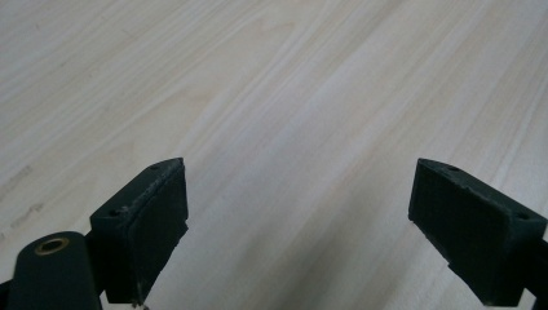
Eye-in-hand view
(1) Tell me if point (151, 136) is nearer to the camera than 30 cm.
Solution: Yes
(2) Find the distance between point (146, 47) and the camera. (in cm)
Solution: 20
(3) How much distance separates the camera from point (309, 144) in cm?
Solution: 16
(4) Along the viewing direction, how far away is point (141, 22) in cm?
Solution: 21
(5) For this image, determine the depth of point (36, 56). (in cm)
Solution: 20
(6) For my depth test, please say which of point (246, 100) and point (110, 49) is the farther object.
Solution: point (110, 49)
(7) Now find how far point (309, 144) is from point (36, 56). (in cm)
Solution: 21
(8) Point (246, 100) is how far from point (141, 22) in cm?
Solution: 11
